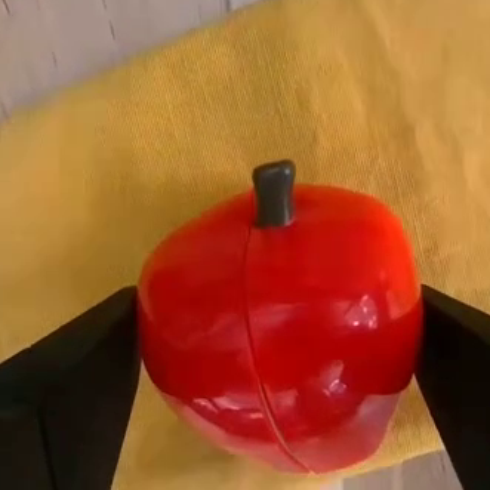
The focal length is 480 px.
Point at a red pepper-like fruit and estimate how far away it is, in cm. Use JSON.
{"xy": [282, 305], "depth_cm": 7.9}
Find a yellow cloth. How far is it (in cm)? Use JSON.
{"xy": [470, 85], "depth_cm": 11.2}
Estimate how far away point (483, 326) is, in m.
0.08
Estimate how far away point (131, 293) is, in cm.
10.1
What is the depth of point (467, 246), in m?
0.12
